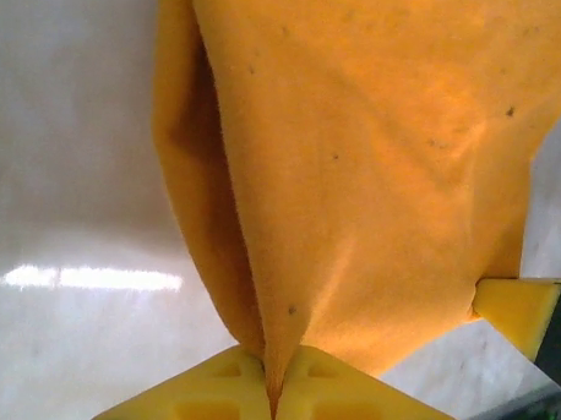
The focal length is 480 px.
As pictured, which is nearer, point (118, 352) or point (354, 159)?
point (118, 352)

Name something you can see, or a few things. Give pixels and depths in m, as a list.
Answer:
- cloth [376, 121]: 0.160 m

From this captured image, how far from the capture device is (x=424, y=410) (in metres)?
0.07

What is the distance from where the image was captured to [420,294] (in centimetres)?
19.2

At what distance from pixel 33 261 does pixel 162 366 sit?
5.3cm

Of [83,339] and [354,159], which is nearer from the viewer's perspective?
[83,339]

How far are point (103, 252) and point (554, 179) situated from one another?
0.29 meters

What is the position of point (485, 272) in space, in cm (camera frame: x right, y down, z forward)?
(9.9, 3.0, 23.4)

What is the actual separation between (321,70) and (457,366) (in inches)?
8.91

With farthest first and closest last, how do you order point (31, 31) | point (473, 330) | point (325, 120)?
point (473, 330), point (325, 120), point (31, 31)

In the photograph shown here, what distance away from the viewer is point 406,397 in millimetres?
73

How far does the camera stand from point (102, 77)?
4.12 inches

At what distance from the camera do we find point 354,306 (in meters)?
0.17

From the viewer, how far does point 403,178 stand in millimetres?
174

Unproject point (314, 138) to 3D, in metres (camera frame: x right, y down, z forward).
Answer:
(0.010, -0.020, 0.137)

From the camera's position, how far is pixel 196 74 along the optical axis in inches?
4.46

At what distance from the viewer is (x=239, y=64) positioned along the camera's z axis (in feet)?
0.36

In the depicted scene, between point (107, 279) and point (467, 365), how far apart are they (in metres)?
0.26
